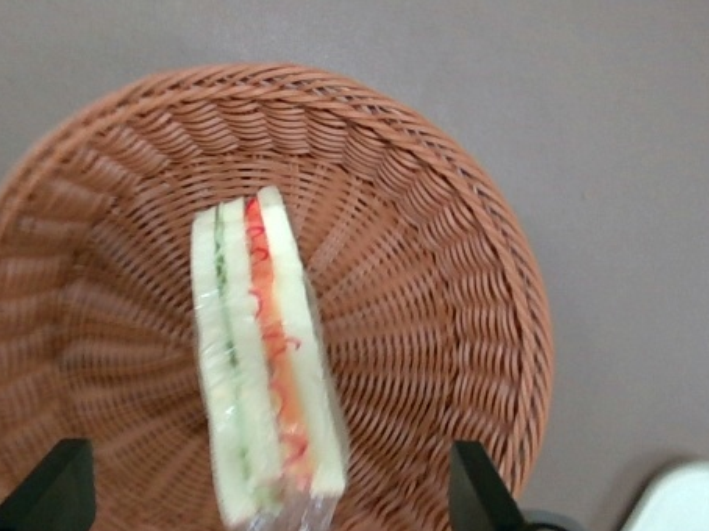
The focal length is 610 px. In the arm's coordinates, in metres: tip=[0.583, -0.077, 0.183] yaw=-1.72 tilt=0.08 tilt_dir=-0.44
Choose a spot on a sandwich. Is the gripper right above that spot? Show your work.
Sandwich: pixel (263, 374)
Where the gripper would land: (285, 368)
Gap right in the image: about -0.009 m
Gap up in the image: about -0.002 m
Image right, in the arm's axes = (cos(yaw), sin(yaw)) = (cos(-1.72), sin(-1.72)) = (-0.149, -0.989)
Image up, in the arm's axes = (-sin(yaw), cos(yaw)) = (0.989, -0.149)
Move = gap right * image right + gap up * image up = -0.009 * (-0.149, -0.989) + (-0.002) * (0.989, -0.149) = (-0.001, 0.009) m
Goal = tip + move = (0.583, -0.077) + (-0.001, 0.009) = (0.582, -0.068) m
Distance to move = sqrt((-0.001)^2 + 0.009^2) = 0.009 m
Lined up (within 0.02 m)? 0.009 < 0.02, so yes
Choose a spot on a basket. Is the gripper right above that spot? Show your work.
Basket: pixel (442, 233)
Where the gripper would land: (285, 368)
Gap right in the image: about 0.080 m
Gap up in the image: about 0.049 m
Image right, in the arm's axes = (cos(yaw), sin(yaw)) = (cos(-1.72), sin(-1.72)) = (-0.149, -0.989)
Image up, in the arm's axes = (-sin(yaw), cos(yaw)) = (0.989, -0.149)
Move = gap right * image right + gap up * image up = 0.080 * (-0.149, -0.989) + 0.049 * (0.989, -0.149) = (0.037, -0.086) m
Goal = tip + move = (0.583, -0.077) + (0.037, -0.086) = (0.620, -0.163) m
Distance to move = sqrt(0.037^2 + (-0.086)^2) = 0.094 m
Lined up (within 0.02 m)? 0.094 >= 0.02, so no
